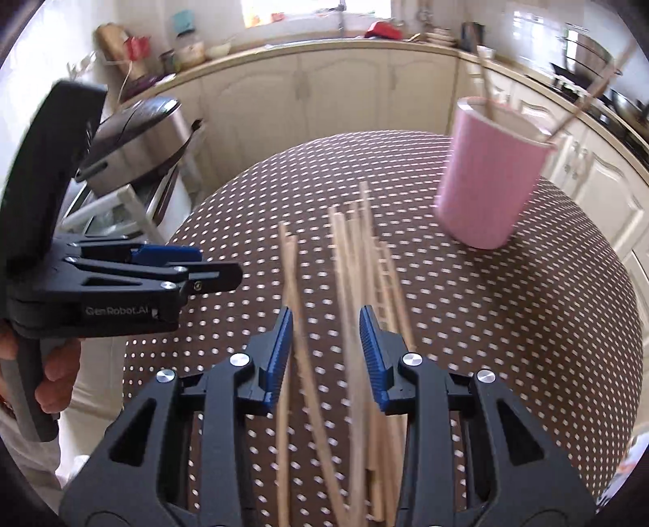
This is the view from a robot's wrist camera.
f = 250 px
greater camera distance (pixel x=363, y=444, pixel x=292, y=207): Pixel x=292, y=207.
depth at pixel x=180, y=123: 51.9 cm.
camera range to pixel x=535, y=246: 19.0 cm.
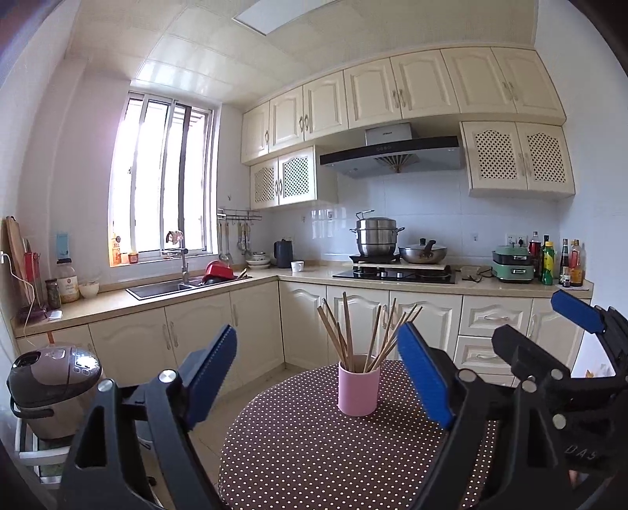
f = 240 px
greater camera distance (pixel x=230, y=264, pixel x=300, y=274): Pixel x=230, y=264.
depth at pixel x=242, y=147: 204.6 cm.
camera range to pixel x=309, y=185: 178.7 cm.
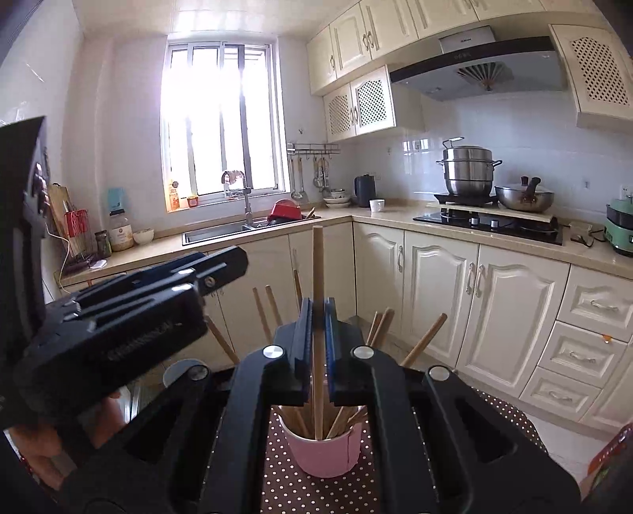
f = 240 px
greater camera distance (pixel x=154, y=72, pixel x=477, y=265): Pixel x=154, y=72.
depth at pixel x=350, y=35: 121.7 cm.
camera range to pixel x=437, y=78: 92.1 cm.
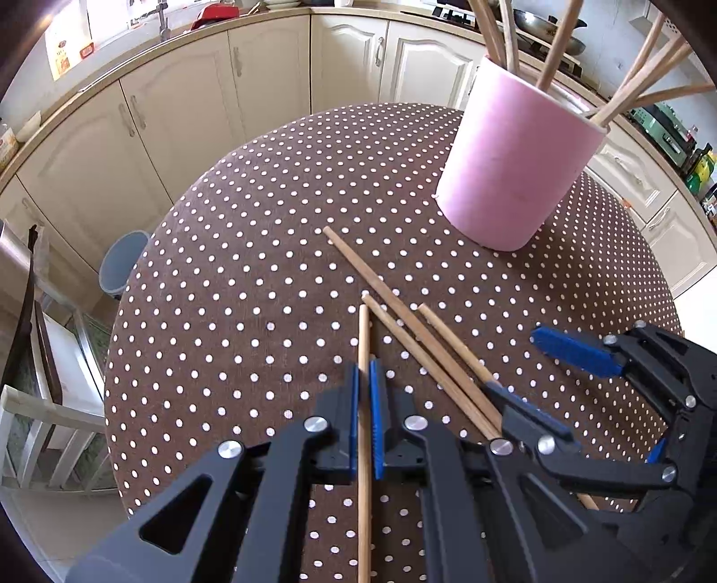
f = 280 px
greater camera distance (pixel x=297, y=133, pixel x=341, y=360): Pixel x=297, y=133.
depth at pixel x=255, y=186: 17.6 cm.
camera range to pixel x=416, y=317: 14.2 cm.
